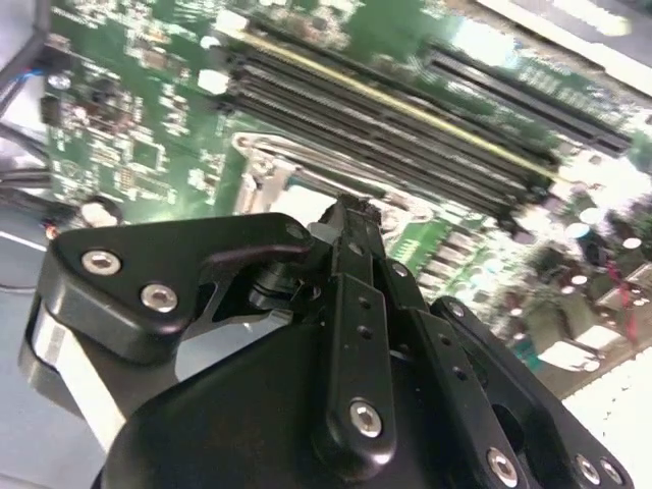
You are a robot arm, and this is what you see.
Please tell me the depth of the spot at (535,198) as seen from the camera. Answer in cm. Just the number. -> 17.2
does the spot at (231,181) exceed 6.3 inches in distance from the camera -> Yep
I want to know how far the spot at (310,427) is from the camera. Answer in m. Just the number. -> 0.064
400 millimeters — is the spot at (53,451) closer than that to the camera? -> Yep
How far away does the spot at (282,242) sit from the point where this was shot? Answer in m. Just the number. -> 0.103
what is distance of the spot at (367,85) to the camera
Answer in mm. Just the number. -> 164
